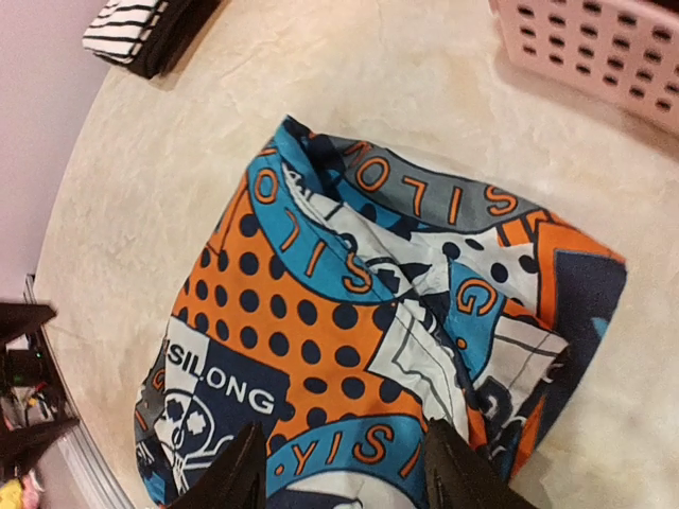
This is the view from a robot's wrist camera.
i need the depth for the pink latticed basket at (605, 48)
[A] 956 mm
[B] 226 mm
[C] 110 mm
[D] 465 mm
C
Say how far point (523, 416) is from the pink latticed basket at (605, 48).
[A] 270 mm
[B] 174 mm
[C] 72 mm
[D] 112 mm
B
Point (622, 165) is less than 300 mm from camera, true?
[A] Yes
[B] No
A
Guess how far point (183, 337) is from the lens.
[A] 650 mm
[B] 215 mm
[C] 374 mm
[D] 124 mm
B
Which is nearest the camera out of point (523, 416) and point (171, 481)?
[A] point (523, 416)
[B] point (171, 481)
A
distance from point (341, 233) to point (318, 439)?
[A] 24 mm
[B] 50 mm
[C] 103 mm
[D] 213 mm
C
